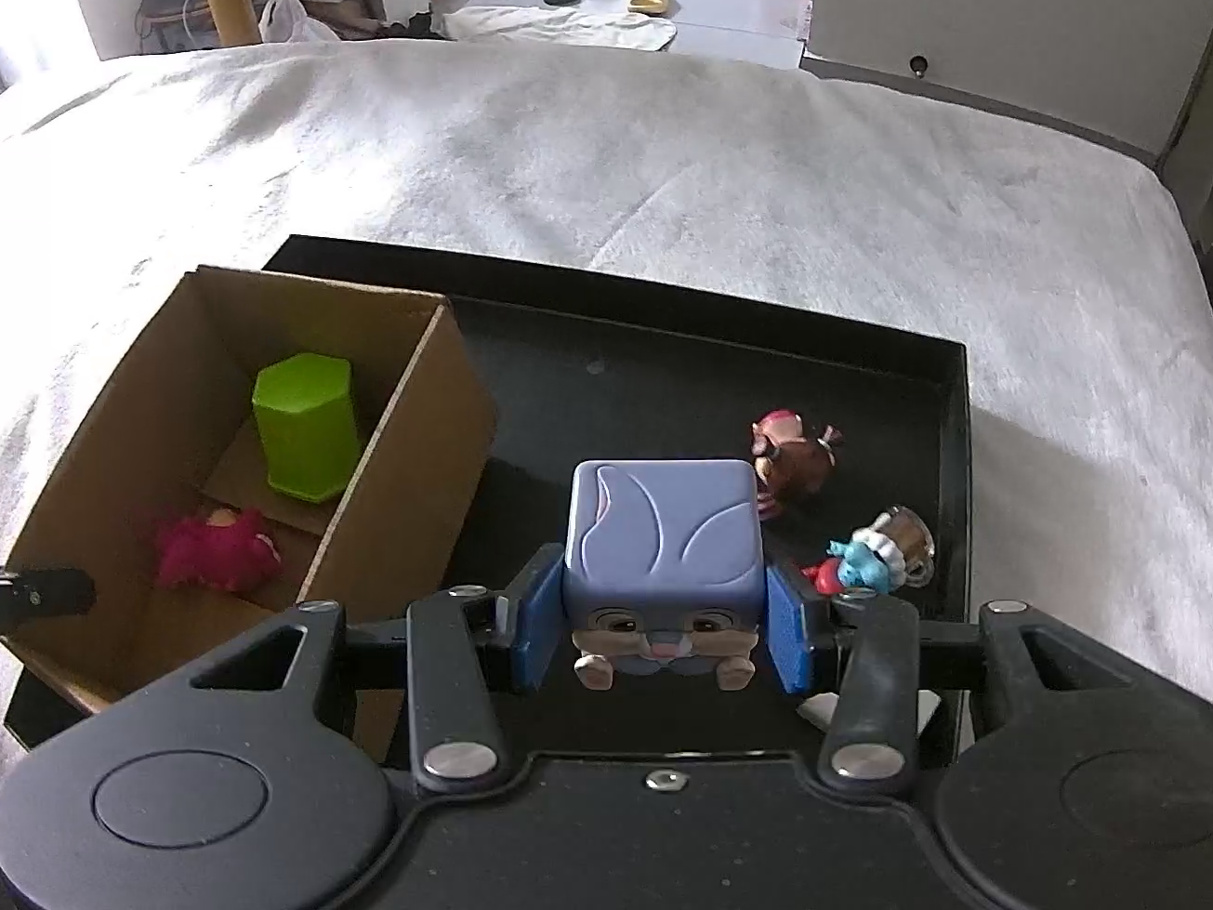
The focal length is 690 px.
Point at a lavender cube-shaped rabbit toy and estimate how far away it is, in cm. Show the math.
Location: (664, 534)
Edges: (664, 460), (664, 667)
Apparent size = 667 − 460 = 207 px
Physical size ≈ 4.3 cm
Depth = focal length × physical size ÷ apparent size = 690 × 4.3 ÷ 207 = 14.3 cm
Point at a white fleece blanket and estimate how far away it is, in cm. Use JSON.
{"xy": [648, 154], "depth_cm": 52.9}
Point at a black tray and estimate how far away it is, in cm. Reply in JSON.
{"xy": [692, 375], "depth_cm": 37.6}
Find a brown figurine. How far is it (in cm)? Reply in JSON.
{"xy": [791, 465], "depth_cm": 31.2}
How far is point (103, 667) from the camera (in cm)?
23.0
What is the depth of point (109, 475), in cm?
23.9
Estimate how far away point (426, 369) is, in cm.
25.5
